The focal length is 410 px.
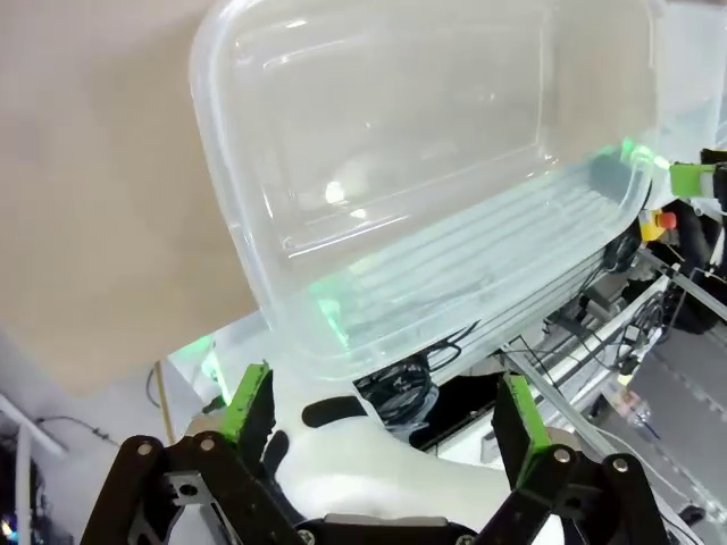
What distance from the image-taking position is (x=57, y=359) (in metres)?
0.24

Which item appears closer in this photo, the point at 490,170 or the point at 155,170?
the point at 155,170

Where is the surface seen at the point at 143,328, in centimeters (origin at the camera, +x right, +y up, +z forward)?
(-15.8, -3.6, 26.7)

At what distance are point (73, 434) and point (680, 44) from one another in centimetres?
210.4

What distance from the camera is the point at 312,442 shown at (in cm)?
32.7

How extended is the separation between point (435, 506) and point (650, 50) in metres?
0.55

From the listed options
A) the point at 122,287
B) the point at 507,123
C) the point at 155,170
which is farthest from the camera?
the point at 507,123

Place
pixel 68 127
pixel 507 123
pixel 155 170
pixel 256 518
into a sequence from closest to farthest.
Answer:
1. pixel 256 518
2. pixel 68 127
3. pixel 155 170
4. pixel 507 123

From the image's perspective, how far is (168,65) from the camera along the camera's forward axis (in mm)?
188

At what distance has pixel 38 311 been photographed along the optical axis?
0.714ft

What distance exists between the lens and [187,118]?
0.692ft

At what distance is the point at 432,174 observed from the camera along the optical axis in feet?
1.03

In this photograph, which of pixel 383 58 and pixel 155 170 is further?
pixel 383 58

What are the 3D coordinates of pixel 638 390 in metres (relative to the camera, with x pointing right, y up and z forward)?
(1.950, -0.790, 2.387)

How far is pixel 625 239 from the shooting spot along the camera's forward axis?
826 mm

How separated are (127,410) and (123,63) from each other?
5.102ft

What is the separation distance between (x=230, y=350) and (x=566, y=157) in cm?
41.6

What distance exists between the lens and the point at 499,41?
27.4cm

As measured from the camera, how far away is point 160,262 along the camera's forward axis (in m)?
0.25

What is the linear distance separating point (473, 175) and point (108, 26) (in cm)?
29.3

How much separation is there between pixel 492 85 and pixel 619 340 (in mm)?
864

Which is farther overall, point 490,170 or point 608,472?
point 490,170

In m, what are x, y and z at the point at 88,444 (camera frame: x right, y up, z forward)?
(-1.154, -0.696, 1.354)
